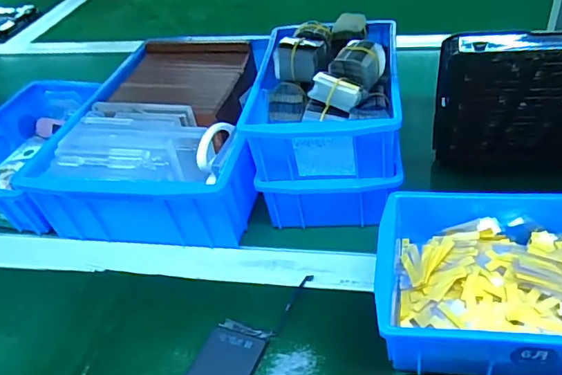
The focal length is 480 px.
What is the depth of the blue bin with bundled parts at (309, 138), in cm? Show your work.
Endpoints: (236, 125), (401, 125)
Physical span ~ 15.7 cm
Apparent span = 401 - 236 = 165 px
Depth = focal length * physical span / apparent span = 480 * 15.7 / 165 = 45.7 cm
